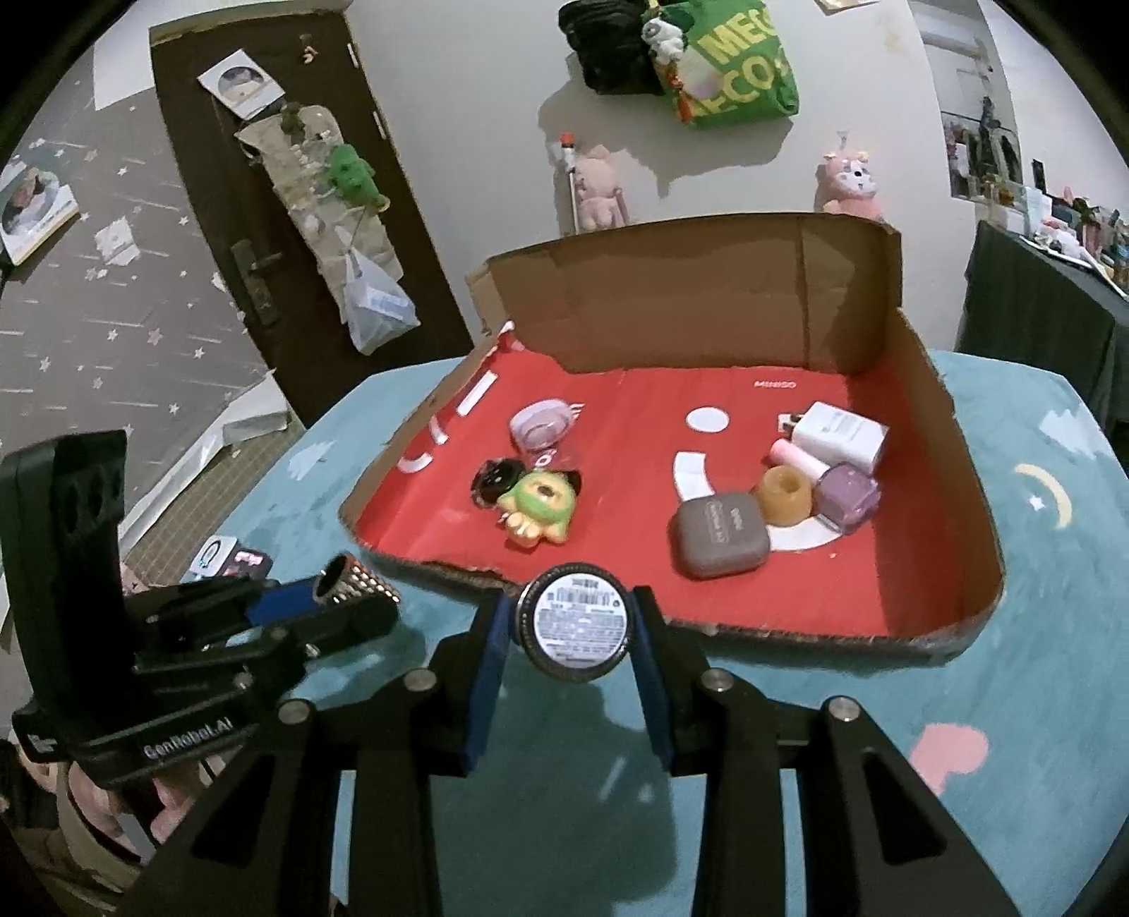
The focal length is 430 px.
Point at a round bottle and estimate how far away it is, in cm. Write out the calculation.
Pixel: (581, 621)
Edge pixels: (516, 623), (631, 623)
Span in the image = 631 - 516 = 115 px
Physical span ≈ 3.0 cm
Depth = focal length · physical span / span in the image = 430 · 3.0 / 115 = 11.2 cm
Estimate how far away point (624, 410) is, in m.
0.36
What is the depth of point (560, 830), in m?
0.15
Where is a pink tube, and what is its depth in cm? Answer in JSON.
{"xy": [798, 456], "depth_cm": 24.1}
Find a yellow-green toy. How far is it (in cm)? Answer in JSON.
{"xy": [540, 505], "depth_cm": 25.6}
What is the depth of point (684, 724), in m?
0.07
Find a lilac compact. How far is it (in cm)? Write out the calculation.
Pixel: (542, 424)
Edge pixels: (513, 439), (570, 410)
Span in the image = √((570 - 513)² + (439 - 410)²) = 64 px
Physical span ≈ 5.2 cm
Depth = focal length · physical span / span in the image = 430 · 5.2 / 64 = 34.9 cm
